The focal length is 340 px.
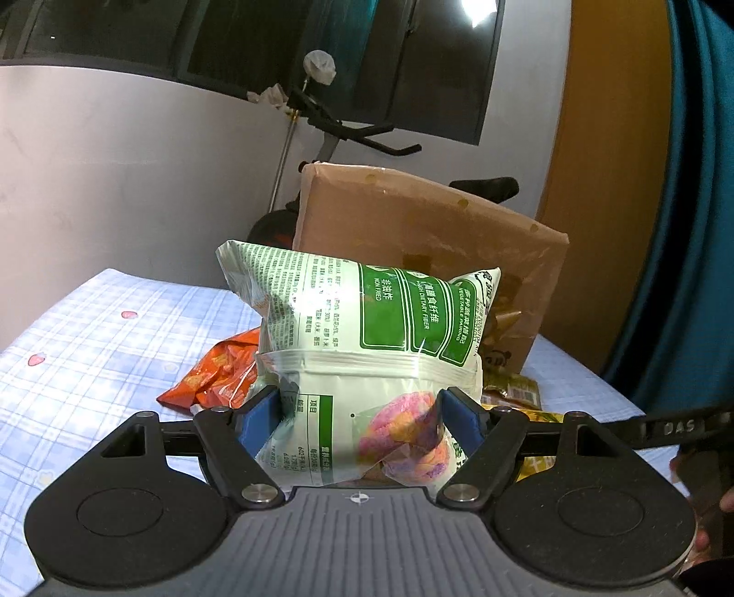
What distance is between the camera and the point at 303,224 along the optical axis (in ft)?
0.930

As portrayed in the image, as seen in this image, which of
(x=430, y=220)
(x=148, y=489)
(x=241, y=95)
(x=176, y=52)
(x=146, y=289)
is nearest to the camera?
(x=148, y=489)

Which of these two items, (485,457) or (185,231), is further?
(185,231)

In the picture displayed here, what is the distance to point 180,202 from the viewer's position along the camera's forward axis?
38.02 inches

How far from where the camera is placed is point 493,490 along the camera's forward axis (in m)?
0.061

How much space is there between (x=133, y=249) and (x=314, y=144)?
80.3cm

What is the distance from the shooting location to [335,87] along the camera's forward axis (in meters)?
1.306

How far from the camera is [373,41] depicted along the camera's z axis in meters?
1.255

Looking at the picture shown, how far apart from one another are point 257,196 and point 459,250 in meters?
1.136

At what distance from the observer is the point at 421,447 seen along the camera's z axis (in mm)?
123

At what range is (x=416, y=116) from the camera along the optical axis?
123.1 cm

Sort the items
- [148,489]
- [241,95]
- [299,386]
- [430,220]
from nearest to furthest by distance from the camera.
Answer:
[148,489] → [299,386] → [430,220] → [241,95]

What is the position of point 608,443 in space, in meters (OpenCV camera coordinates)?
(0.066, 0.036, 0.070)

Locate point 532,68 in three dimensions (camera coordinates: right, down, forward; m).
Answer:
(0.659, -0.938, 0.975)

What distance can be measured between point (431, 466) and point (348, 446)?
33 millimetres

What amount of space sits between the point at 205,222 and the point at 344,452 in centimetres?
116.3

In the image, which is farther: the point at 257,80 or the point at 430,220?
the point at 257,80

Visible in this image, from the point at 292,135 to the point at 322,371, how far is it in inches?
53.12

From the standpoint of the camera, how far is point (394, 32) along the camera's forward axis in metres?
1.198

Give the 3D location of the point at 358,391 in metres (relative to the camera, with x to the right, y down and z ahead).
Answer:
(-0.002, 0.029, 0.121)

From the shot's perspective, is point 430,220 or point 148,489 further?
point 430,220

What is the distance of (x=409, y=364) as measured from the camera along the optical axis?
128 millimetres

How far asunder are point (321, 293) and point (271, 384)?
0.039 m
